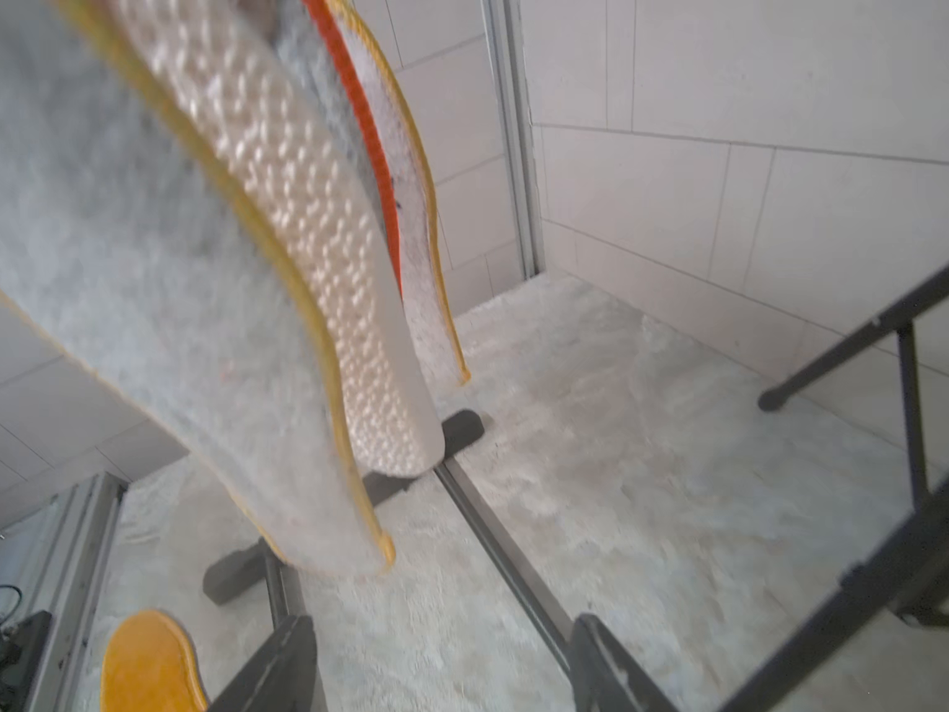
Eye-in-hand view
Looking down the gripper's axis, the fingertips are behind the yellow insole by 15.3 centimeters.
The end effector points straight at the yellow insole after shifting 25.4 centimeters left and 29.5 centimeters down.
